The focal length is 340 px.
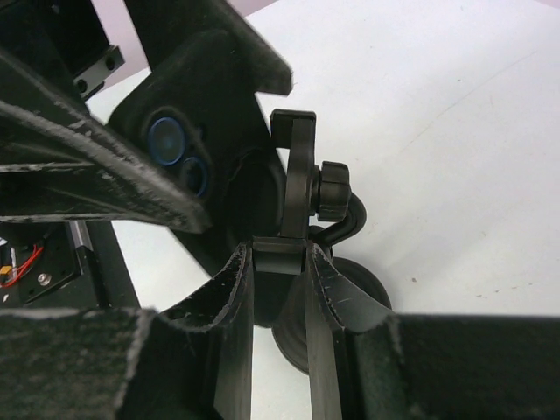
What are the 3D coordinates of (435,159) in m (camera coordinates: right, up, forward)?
(0.180, 0.058, 0.401)

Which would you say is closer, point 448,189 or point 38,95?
point 38,95

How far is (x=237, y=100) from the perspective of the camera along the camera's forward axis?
0.478 feet

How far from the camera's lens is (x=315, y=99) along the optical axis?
497 mm

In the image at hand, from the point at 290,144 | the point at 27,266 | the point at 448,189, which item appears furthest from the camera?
the point at 27,266

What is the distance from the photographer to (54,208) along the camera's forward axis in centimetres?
11.5

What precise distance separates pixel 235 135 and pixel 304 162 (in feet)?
0.11

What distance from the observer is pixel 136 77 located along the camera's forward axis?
0.64 m

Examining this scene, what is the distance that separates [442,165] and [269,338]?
0.27 m

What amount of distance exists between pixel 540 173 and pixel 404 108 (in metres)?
0.17

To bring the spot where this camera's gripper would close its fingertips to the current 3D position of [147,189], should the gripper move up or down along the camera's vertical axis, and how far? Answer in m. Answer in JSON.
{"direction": "up", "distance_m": 0.023}

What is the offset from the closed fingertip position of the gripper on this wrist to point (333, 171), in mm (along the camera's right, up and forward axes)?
(25, 34, 8)

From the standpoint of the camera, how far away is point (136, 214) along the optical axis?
0.373 ft

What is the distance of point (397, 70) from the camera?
49.8 centimetres

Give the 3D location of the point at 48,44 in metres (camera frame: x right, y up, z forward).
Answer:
(-0.086, 0.061, 0.126)

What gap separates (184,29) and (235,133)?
1.88 inches

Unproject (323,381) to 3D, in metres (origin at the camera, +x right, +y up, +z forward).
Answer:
(0.010, -0.040, 0.079)

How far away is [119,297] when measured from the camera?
1.265 ft

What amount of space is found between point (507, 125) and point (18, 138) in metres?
0.47

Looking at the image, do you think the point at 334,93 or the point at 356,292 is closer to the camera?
the point at 356,292

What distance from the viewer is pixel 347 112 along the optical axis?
469 mm

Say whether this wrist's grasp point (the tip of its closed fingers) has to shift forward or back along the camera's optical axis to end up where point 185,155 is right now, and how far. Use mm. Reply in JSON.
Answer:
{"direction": "back", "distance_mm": 25}

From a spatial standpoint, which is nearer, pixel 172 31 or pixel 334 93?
pixel 172 31

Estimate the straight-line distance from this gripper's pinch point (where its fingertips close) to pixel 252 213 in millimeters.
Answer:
26

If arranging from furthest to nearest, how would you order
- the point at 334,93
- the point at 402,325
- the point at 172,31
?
the point at 334,93 → the point at 172,31 → the point at 402,325

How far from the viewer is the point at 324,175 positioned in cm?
15.6

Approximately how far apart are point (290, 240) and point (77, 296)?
345 mm
